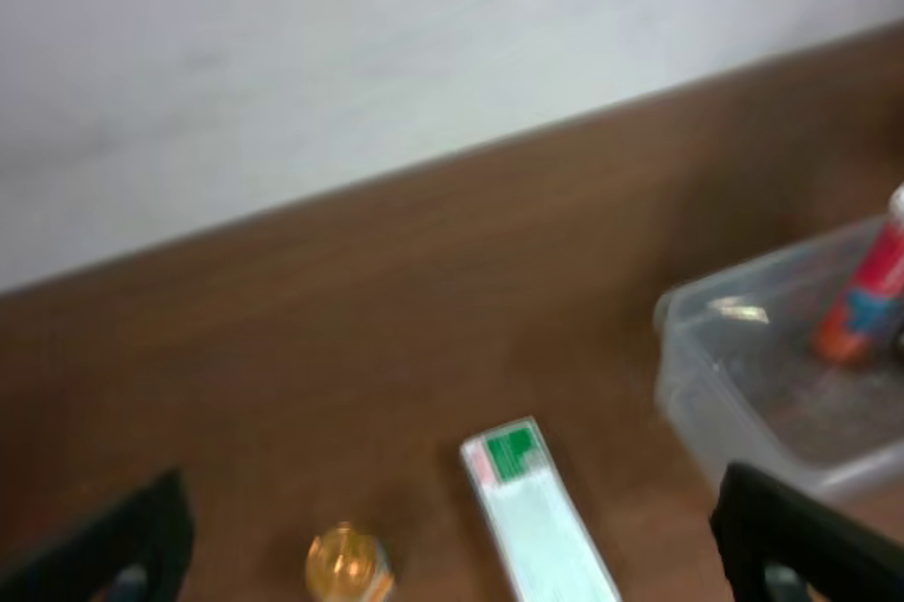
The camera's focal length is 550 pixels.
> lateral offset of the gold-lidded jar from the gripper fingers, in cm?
Left: 6.1 centimetres.
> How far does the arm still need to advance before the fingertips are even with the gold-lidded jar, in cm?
13.2 centimetres.
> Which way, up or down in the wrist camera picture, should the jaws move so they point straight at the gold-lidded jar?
Down.
